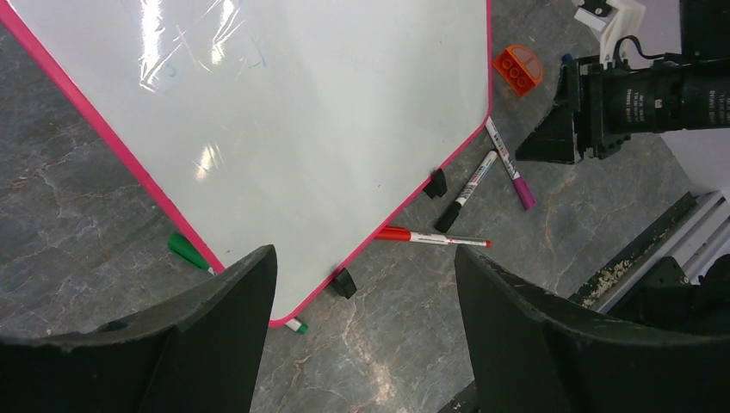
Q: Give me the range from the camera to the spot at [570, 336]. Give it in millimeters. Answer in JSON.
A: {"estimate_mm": 64}
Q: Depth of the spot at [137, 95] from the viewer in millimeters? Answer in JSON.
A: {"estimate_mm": 180}
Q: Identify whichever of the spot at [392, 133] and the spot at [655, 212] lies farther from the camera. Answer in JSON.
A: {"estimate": "spot at [655, 212]"}
